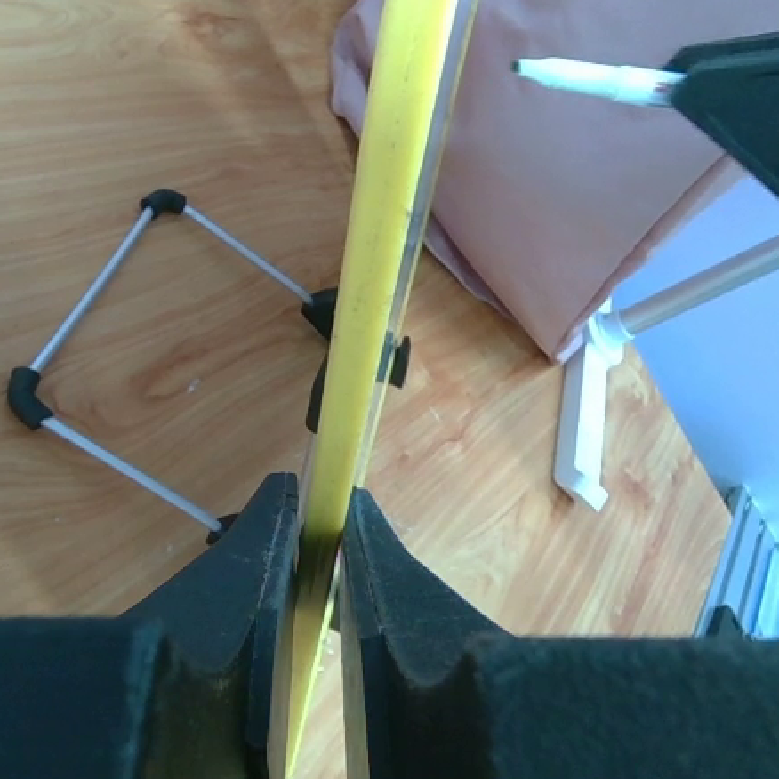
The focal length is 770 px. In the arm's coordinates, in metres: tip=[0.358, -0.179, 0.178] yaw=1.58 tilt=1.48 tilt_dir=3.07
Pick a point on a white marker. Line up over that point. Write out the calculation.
White marker: pixel (639, 86)
Going straight down, the gripper lands at: (10, 659)
Gap right in the picture ≈ 0.068 m
Gap up in the picture ≈ 0.128 m
Picture right, in the arm's axes = (cos(yaw), sin(yaw)) = (cos(1.58), sin(1.58)) = (-0.009, 1.000)
Picture up, in the arm's axes = (-sin(yaw), cos(yaw)) = (-1.000, -0.009)
Move = gap right × picture right + gap up × picture up = 0.068 × (-0.009, 1.000) + 0.128 × (-1.000, -0.009) = (-0.129, 0.067) m
Goal = tip + move = (0.358, -0.179) + (-0.129, 0.067) = (0.229, -0.112) m
Length of the move = √((-0.129)² + 0.067²) = 0.145 m
Lined up before moving (within 0.02 m)? 0.145 ≥ 0.02, so no
